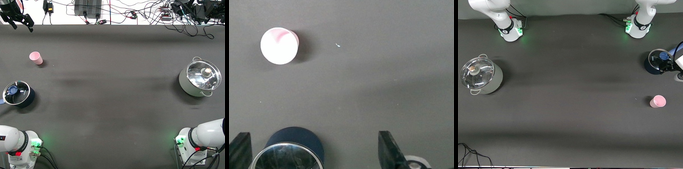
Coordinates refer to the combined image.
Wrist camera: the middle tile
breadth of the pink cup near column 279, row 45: 80 mm
